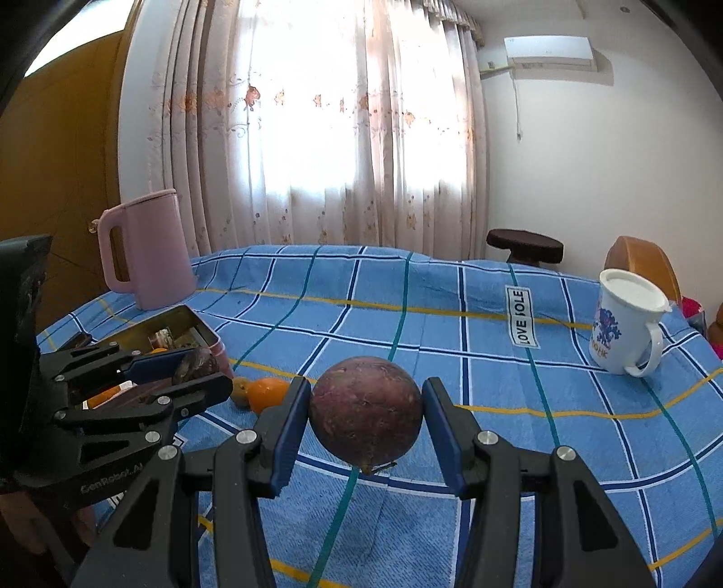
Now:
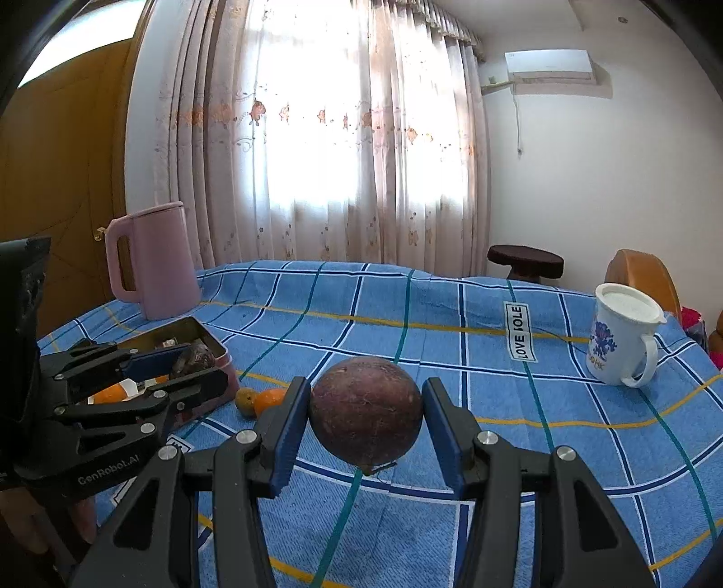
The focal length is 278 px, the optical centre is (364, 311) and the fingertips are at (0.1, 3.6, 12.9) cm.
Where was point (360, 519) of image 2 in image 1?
[358, 514]
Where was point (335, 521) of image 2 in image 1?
[332, 517]
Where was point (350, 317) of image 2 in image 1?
[347, 302]
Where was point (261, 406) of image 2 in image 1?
[256, 397]
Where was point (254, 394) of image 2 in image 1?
[247, 383]
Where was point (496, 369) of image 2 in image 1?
[498, 355]
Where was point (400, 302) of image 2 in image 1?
[398, 286]
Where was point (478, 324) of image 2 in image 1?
[479, 309]
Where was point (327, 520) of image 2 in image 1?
[323, 516]
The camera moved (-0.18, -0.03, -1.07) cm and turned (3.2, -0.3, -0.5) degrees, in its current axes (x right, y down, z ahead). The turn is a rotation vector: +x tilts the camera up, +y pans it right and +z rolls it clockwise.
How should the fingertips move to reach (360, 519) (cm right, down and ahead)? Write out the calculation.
In image 1: (358, 514)
Lens distortion: too large to triangulate
Depth ≈ 13.8 cm
Right of the camera ≈ -0.3 cm
Down from the camera ≈ 13.0 cm
From the fingertips = (right, down, depth) - fingertips = (-0.3, 13.0, 13.8) - (0.1, 3.6, 12.9) = (-0.4, 9.4, 0.9) cm
If I closed now, would that point be between the fingertips? no
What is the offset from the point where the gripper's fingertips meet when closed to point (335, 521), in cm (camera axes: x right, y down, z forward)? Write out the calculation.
In image 1: (332, 517)
Lens distortion: too large to triangulate
Depth ≈ 13.6 cm
Right of the camera ≈ -1.8 cm
Down from the camera ≈ 13.1 cm
From the fingertips = (right, down, depth) - fingertips = (-1.8, 13.1, 13.6) - (0.1, 3.6, 12.9) = (-1.9, 9.5, 0.7) cm
If I closed now, would that point be between the fingertips? no
